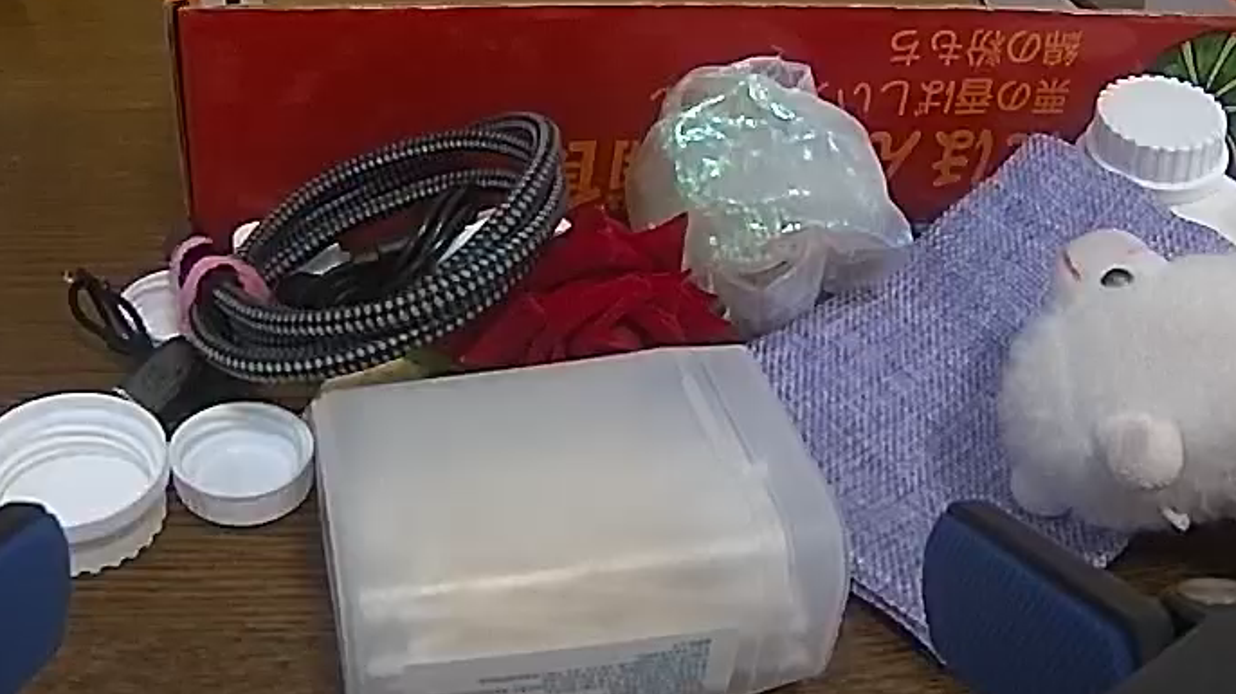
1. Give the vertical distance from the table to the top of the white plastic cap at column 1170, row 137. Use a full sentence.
Measured up from the table, the highest point of the white plastic cap at column 1170, row 137 is at 55 mm.
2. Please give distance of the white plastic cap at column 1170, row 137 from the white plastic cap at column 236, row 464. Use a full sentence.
Measured point to point, the white plastic cap at column 1170, row 137 and the white plastic cap at column 236, row 464 are 243 mm apart.
